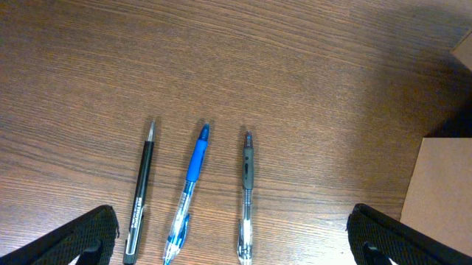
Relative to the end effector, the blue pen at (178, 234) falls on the left.
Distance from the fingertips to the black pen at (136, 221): sixteen centimetres.
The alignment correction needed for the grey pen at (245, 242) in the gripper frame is one centimetre to the right and thirteen centimetres down.
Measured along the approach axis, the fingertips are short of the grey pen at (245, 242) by nine centimetres.
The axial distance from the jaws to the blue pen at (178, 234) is nine centimetres.
